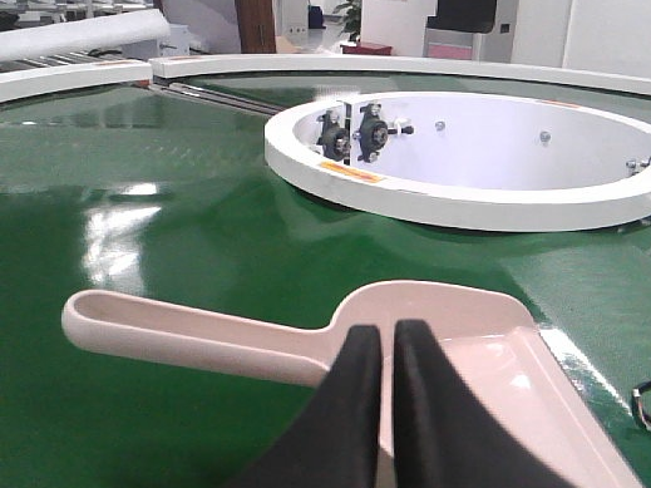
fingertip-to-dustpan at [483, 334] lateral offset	right 7.5cm
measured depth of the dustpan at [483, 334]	44.2cm
